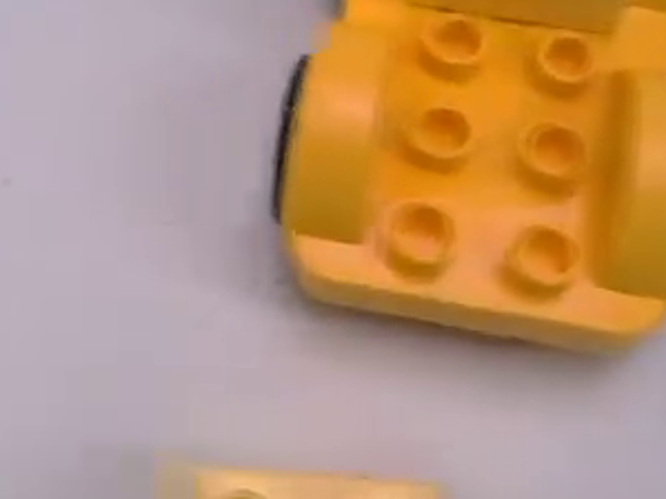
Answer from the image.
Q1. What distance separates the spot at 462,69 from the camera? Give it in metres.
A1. 0.128

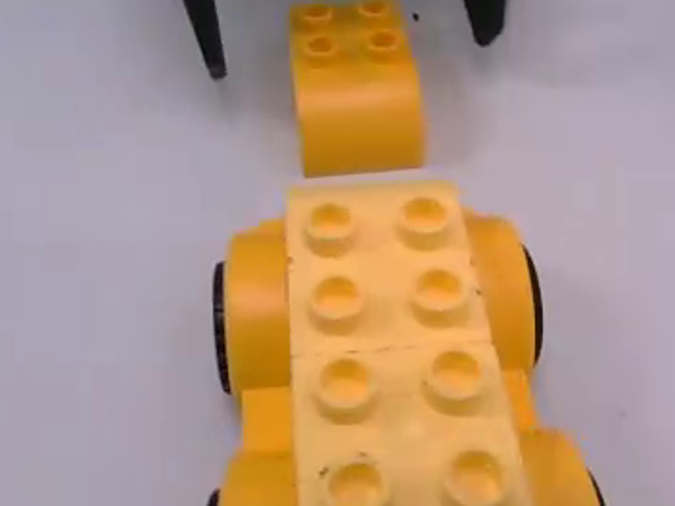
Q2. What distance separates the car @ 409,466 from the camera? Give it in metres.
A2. 0.103

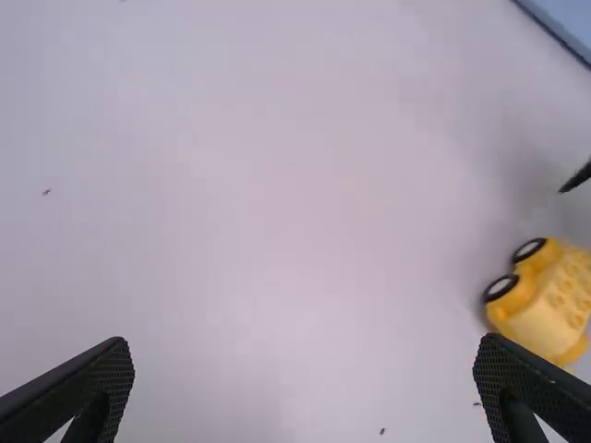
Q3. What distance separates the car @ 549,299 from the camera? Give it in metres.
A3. 0.224

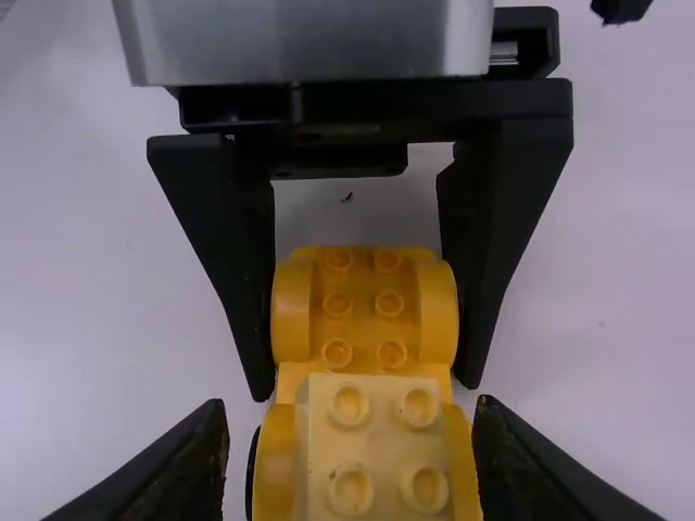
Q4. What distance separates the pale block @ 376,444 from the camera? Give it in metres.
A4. 0.089

